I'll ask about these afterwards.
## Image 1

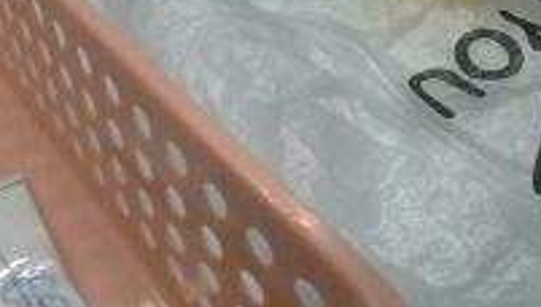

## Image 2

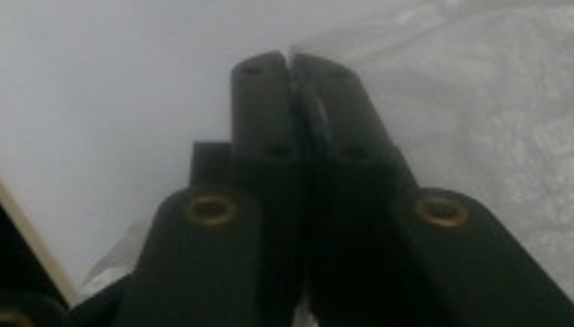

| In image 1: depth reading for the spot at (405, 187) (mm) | 226 |
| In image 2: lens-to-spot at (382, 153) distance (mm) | 80 |
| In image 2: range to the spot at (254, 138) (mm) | 83 |
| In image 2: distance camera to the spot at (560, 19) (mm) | 134 |
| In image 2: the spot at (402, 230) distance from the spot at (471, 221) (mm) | 8 |
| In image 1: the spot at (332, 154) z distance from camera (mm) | 234 |
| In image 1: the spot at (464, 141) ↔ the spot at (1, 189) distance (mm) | 179 |
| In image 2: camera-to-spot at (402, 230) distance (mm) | 70 |
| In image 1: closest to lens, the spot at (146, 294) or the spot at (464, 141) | spot at (146, 294) |
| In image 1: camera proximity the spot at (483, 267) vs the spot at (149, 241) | spot at (149, 241) |
